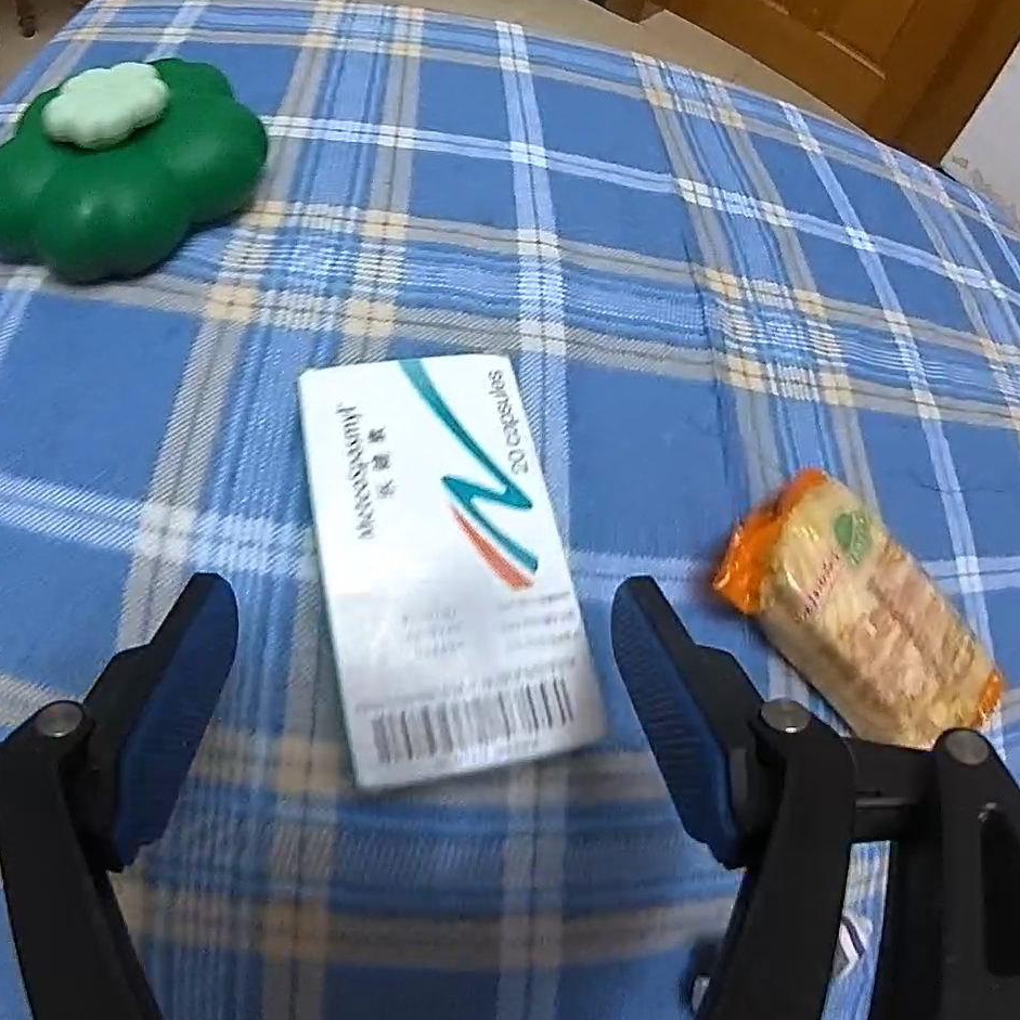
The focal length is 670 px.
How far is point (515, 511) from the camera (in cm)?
13.5
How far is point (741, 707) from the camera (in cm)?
7.7
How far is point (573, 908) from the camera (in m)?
0.11
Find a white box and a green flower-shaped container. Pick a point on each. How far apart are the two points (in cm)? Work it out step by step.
White box: pixel (461, 650), depth ≈ 11.9 cm
Green flower-shaped container: pixel (93, 215), depth ≈ 15.9 cm
Offset across the image ≈ 13.8 cm
Depth offset = 15.9 - 11.9 = 4.0 cm
Total distance = √(offset across the image² + depth offset²) = √(13.8² + 4.0²) = 14.4 cm
